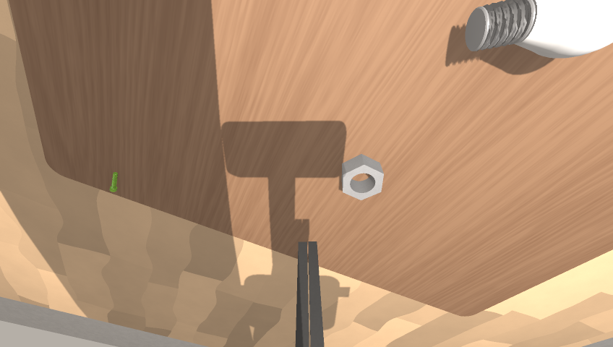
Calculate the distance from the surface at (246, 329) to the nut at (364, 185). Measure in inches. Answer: The vector from the surface at (246, 329) to the nut at (364, 185) has a length of 11.9 in.
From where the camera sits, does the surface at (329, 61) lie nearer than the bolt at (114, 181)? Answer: Yes.
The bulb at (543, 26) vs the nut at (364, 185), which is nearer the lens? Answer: Comparing the bulb at (543, 26) and the nut at (364, 185), the smaller distance from the camera belongs to the bulb.
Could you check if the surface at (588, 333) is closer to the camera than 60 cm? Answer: Yes.
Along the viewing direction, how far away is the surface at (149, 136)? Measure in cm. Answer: The range from the camera to the surface at (149, 136) is 15.9 cm.
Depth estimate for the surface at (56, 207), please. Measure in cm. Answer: The z-distance from the camera to the surface at (56, 207) is 20.8 cm.
